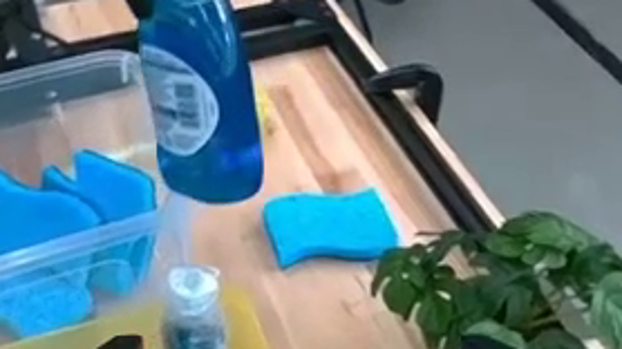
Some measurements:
If a cover slid in from the right edge of the image, would the bottle at x=191, y=43 be hidden after or before the sponge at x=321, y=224?

after

A helper must lay a rope straight from the camera to one object. Which requires the shortest rope, the bottle at x=191, y=43 or the sponge?

the bottle

Is the claim 'the plant is not on the right side of the photo' correct?

no

For a time-of-flight sensor at the lens, would the sponge or the bottle at x=191, y=43 return its echo earlier? Answer the sponge or the bottle at x=191, y=43.

the bottle

Seen from the camera, does reaching the sponge from its left put the hand between the plant and the sponge?

no

If the left and right halves of the photo were swapped, would the bottle at x=191, y=43 end up in the right half?

yes

